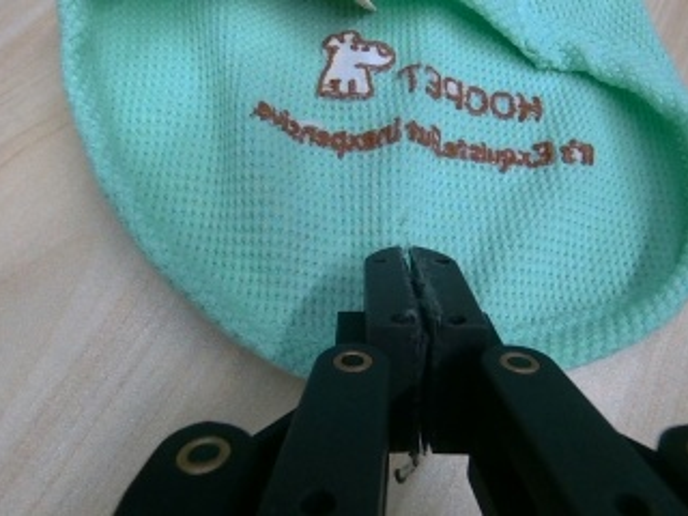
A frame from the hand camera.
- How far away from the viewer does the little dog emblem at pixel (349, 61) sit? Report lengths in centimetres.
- 13.4 cm, roughly.
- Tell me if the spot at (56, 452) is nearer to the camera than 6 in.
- Yes
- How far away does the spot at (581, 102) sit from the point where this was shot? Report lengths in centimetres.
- Depth: 13.5 cm.
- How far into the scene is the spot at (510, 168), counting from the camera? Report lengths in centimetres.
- 12.7 cm or so.
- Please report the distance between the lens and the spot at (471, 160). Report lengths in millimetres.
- Somewhere near 127 mm.
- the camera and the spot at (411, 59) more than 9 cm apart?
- Yes
